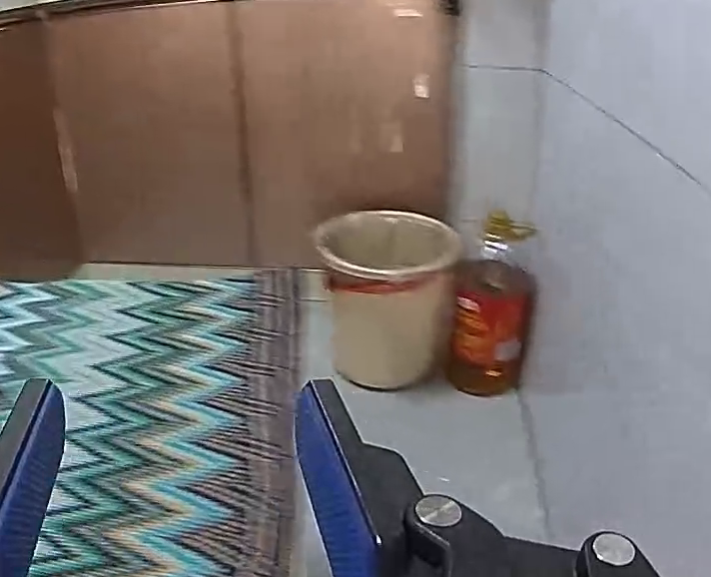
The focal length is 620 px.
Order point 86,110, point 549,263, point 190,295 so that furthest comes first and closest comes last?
point 86,110 > point 549,263 > point 190,295

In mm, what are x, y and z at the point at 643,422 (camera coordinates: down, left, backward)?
(152, -337, -637)

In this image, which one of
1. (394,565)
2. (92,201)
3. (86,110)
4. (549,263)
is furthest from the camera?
(92,201)

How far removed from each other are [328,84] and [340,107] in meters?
0.056

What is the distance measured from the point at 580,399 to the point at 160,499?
68.0cm

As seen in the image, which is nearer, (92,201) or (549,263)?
(549,263)

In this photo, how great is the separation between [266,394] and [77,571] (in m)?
0.200

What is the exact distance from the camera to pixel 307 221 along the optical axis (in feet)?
4.616

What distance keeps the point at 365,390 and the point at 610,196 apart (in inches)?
25.29

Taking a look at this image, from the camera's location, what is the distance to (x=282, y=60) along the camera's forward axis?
4.033 ft

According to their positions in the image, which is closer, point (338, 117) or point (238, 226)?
point (338, 117)

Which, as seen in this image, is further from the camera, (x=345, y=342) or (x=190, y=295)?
(x=345, y=342)

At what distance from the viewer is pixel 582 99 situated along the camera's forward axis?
33.27 inches

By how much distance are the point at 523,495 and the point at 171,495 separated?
2.555 ft

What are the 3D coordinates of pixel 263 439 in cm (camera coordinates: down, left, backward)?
(10.7, 6.2, -42.2)

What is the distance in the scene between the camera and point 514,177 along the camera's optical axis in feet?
3.792

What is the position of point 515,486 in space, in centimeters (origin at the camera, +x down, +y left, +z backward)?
(33.8, -29.3, -100.8)

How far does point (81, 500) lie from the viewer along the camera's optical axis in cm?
35.8

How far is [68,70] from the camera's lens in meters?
1.235

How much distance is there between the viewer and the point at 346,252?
1.237 meters

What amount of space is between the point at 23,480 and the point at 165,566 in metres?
0.279

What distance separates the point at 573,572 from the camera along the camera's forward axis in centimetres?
8.1

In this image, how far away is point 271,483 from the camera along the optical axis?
386mm
